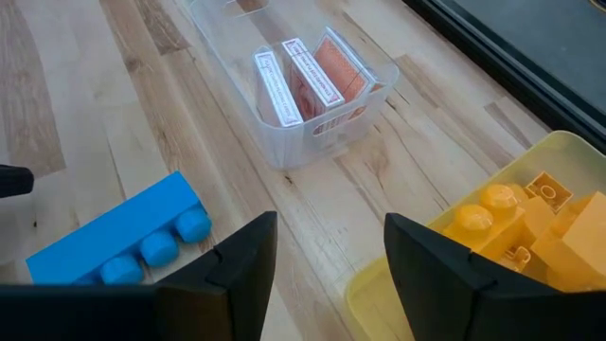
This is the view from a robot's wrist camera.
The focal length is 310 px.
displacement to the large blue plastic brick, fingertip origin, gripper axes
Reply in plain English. The hand-frame displacement from the fingertips to the large blue plastic brick is 17.3 centimetres to the left, 8.8 centimetres down and 10.2 centimetres forward.
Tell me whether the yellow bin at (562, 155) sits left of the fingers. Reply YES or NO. NO
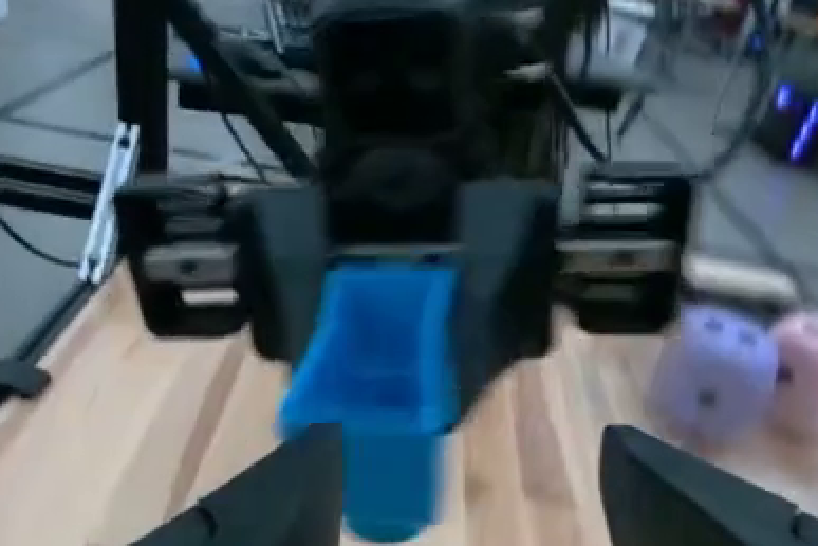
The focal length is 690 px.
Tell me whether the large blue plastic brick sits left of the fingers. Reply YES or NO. YES
